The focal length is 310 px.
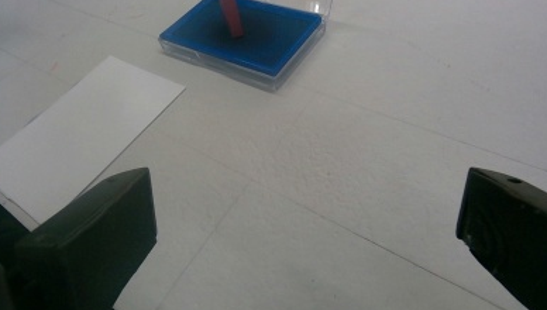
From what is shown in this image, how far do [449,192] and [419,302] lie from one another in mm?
69

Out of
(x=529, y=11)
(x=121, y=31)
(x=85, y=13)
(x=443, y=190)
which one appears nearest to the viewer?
(x=443, y=190)

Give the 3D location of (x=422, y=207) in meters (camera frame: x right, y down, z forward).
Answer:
(0.089, 0.032, 0.182)

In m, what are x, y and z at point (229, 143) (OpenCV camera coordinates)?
(-0.033, -0.009, 0.229)

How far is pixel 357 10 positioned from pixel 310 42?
0.235ft

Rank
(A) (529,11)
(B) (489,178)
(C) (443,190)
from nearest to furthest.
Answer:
(B) (489,178)
(C) (443,190)
(A) (529,11)

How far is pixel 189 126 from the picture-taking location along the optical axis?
0.802ft

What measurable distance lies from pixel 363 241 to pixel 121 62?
279 millimetres

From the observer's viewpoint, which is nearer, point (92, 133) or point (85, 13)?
point (92, 133)

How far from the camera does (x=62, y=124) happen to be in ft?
0.875

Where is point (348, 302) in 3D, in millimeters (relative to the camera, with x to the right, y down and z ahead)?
(39, 77, 158)

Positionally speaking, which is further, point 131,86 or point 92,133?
point 131,86

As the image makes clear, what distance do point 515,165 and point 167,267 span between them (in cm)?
22.4

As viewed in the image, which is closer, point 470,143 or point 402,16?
point 470,143

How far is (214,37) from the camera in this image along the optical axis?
0.282 meters

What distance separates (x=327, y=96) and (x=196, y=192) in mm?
124

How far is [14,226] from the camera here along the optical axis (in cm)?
21.6

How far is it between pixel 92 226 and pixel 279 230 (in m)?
0.133

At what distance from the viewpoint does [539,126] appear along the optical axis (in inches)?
7.98

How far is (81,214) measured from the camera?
6.5cm

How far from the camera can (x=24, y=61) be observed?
332mm

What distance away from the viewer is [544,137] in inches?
7.78

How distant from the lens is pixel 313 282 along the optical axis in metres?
0.166
